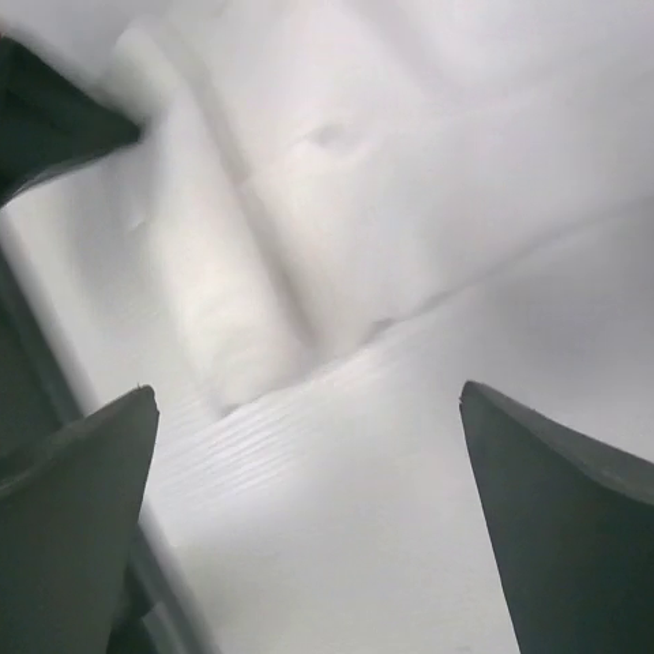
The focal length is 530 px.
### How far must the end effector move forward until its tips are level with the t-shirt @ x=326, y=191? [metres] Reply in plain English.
Ignoring sideways offset, the t-shirt @ x=326, y=191 is ahead of the fingertips along the approach axis by 0.148m.

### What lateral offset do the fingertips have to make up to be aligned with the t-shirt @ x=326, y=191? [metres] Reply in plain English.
For the fingers to line up with the t-shirt @ x=326, y=191, the hand should shift 0.009m right.

